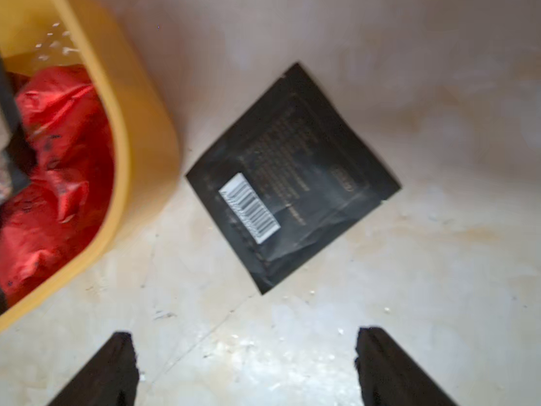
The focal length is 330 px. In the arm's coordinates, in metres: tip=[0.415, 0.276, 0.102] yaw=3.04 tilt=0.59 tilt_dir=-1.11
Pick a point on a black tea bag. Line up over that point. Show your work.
Black tea bag: pixel (294, 175)
Spot straight below the gripper: (297, 276)
Gap right in the image ≈ -0.001 m
Gap up in the image ≈ 0.050 m
Image right, in the arm's axes = (cos(yaw), sin(yaw)) = (cos(3.04), sin(3.04)) = (-0.995, 0.101)
Image up, in the arm's axes = (-sin(yaw), cos(yaw)) = (-0.101, -0.995)
Move = gap right × image right + gap up × image up = -0.001 × (-0.995, 0.101) + 0.050 × (-0.101, -0.995) = (-0.004, -0.050) m
Target = tip + move = (0.415, 0.276) + (-0.004, -0.050) = (0.411, 0.226) m
Distance to move = √((-0.004)² + (-0.050)²) = 0.050 m
Lined up to begin with (within 0.02 m)? 0.050 ≥ 0.02, so no
